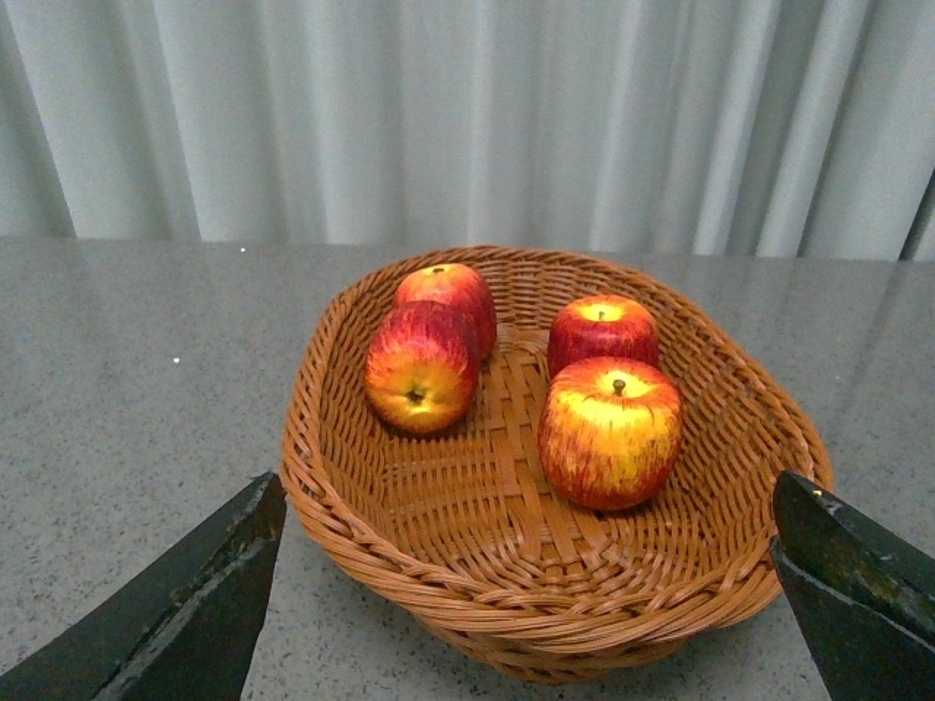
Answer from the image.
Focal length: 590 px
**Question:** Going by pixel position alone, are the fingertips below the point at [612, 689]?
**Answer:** No.

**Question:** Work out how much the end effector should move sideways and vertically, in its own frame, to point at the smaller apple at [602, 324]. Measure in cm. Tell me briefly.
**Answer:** Shift 6.9 centimeters right and 8.1 centimeters down.

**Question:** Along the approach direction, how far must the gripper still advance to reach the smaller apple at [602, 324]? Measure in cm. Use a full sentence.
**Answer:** Along the gripper's pointing direction, the smaller apple at [602, 324] lies ahead of the fingertips by 22.2 centimeters.

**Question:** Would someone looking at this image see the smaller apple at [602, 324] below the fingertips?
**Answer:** No.

